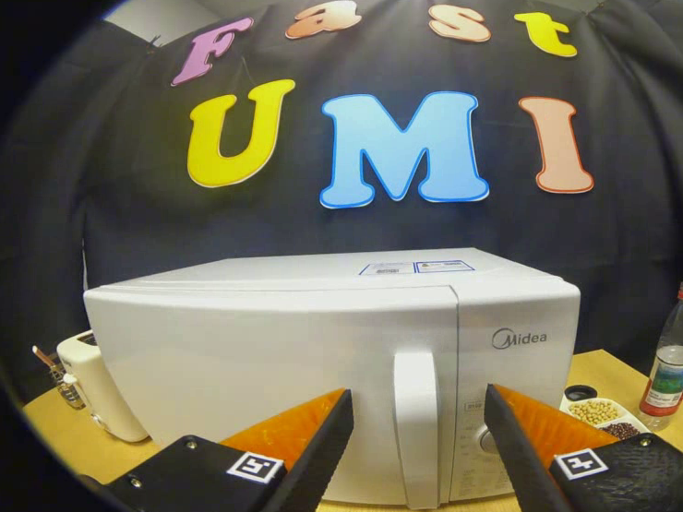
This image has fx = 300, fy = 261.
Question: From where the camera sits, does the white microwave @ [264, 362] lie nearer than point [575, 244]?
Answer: yes

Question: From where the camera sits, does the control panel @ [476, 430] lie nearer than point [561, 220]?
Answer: yes

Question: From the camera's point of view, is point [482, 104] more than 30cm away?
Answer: yes

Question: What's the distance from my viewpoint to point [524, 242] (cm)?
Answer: 49.9cm

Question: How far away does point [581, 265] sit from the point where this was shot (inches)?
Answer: 18.3in

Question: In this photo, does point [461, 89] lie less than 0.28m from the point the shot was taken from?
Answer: no

